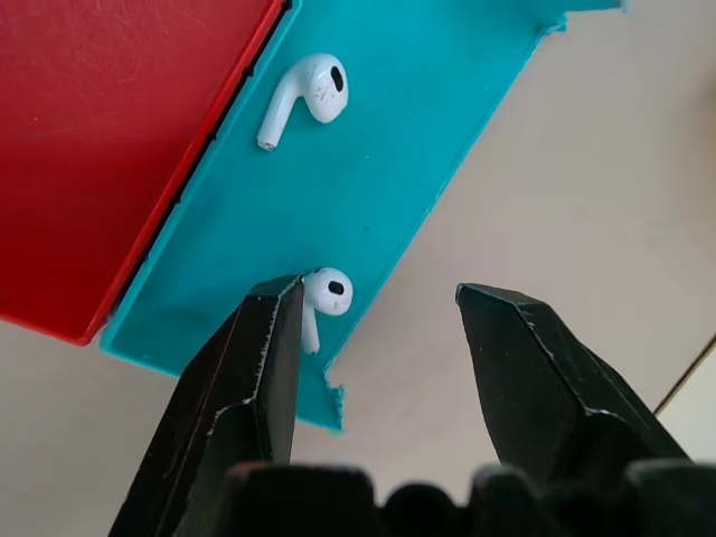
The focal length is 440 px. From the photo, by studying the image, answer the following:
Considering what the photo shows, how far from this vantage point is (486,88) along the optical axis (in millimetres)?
146

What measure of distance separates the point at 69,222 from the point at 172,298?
3.4 cm

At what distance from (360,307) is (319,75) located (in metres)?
0.08

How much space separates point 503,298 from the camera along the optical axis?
84 mm

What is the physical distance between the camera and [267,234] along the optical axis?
0.449 feet

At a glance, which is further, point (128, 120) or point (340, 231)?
point (340, 231)

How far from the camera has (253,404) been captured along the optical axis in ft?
0.20

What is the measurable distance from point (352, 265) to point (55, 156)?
9.0cm

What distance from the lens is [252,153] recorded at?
0.13 meters

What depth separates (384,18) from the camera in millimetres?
127

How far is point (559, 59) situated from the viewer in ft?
0.50

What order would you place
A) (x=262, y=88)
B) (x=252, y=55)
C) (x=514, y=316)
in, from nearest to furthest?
(x=514, y=316)
(x=252, y=55)
(x=262, y=88)

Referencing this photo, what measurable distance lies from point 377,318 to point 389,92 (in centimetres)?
7.6

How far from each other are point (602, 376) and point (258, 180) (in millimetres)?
101

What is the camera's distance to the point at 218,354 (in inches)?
2.69

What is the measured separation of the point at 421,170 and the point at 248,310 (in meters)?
0.09

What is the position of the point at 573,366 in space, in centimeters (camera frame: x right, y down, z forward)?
(3.3, 1.5, 6.6)

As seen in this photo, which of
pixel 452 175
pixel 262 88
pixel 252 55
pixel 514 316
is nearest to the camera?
pixel 514 316

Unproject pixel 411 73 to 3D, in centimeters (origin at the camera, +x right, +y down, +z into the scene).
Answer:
(1.8, -6.0, 13.6)

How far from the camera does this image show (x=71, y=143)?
0.375 ft

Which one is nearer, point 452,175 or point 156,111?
point 156,111

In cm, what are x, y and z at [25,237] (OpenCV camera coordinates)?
(-8.7, -0.7, 11.6)

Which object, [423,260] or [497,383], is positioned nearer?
[497,383]
